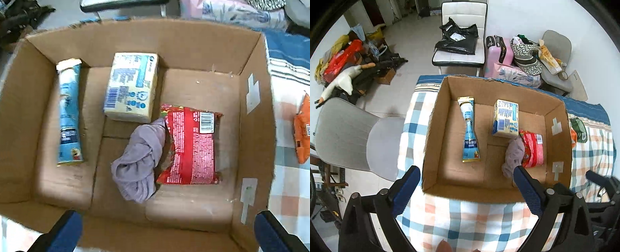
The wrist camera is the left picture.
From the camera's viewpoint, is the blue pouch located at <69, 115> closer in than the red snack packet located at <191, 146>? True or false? false
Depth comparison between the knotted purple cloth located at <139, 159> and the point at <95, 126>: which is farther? the point at <95, 126>
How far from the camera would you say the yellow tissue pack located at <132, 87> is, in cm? 26.6 centimeters
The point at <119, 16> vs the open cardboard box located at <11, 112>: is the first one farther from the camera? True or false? true
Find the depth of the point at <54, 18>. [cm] 143.0 centimeters
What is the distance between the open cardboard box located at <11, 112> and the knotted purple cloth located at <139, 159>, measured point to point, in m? 0.202 meters
